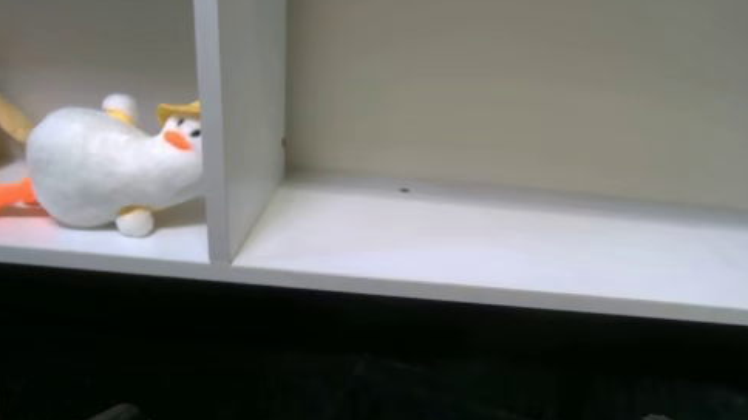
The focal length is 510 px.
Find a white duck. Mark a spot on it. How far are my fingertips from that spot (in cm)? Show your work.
Where the fingertips would meet: at (391, 418), depth ≈ 9.9 cm
White duck: at (112, 173), depth ≈ 30.2 cm
Forward = object depth - fingertip depth = 30.2 - 9.9 = 20.3 cm
Right of the fingertips ≈ -16.7 cm
Down from the fingertips ≈ -8.4 cm
Total distance = √(forward² + right² + down²) = √(20.3² + (-16.7)² + (-8.4)²) = 27.6 cm
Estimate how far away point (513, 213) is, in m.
0.430
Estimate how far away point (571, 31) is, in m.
0.424
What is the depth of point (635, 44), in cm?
42.8
